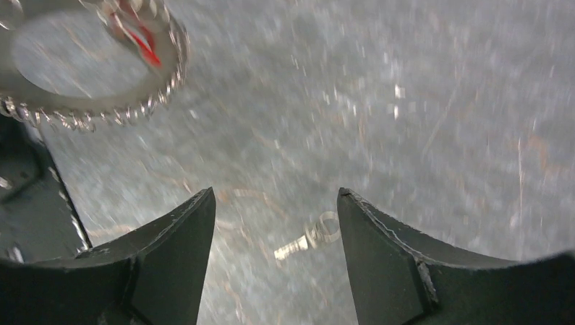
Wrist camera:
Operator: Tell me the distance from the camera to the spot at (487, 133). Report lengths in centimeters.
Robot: roughly 30.8 centimeters
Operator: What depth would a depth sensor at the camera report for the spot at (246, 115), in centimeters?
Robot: roughly 34.3 centimeters
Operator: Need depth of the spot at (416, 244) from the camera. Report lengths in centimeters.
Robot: roughly 8.3 centimeters
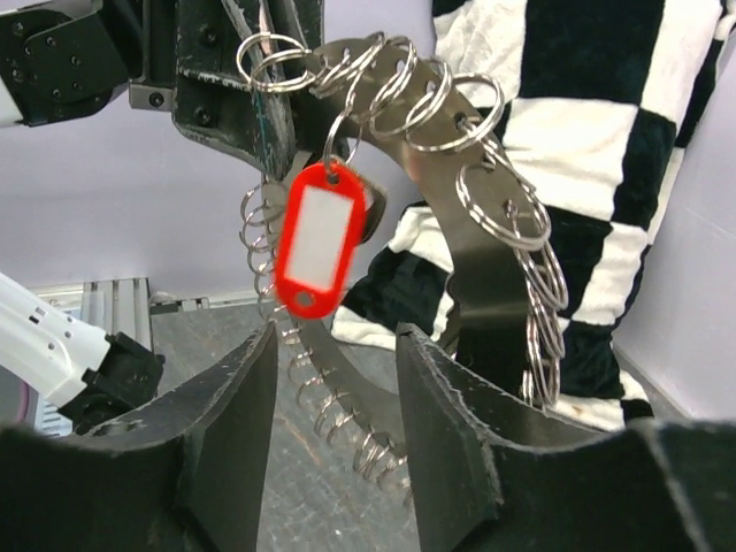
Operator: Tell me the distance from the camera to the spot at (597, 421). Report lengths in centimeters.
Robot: roughly 68.5 centimeters
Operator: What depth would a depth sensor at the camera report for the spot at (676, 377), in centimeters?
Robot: roughly 77.2 centimeters
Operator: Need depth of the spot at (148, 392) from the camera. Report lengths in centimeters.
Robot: roughly 45.4 centimeters
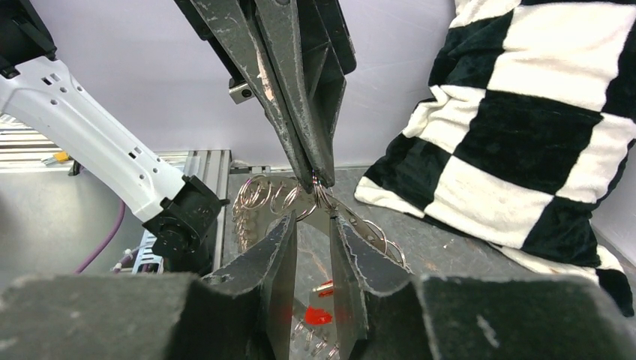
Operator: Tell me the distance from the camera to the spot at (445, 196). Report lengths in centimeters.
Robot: roughly 57.2 centimeters
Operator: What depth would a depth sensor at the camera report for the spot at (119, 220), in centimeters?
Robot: roughly 55.0 centimeters
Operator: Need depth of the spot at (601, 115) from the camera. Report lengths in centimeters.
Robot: roughly 46.2 centimeters
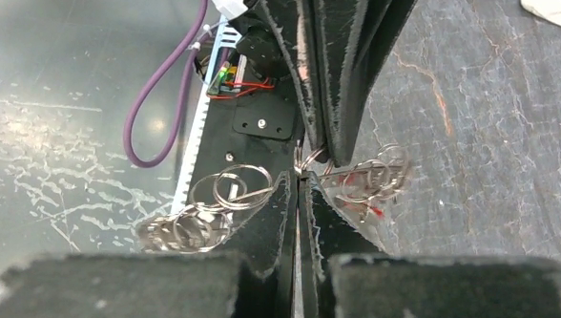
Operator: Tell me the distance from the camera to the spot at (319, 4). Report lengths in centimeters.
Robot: roughly 12.0 centimeters
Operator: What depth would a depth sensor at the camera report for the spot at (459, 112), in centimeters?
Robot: roughly 46.9 centimeters
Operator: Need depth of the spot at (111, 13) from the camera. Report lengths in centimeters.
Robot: roughly 53.6 centimeters
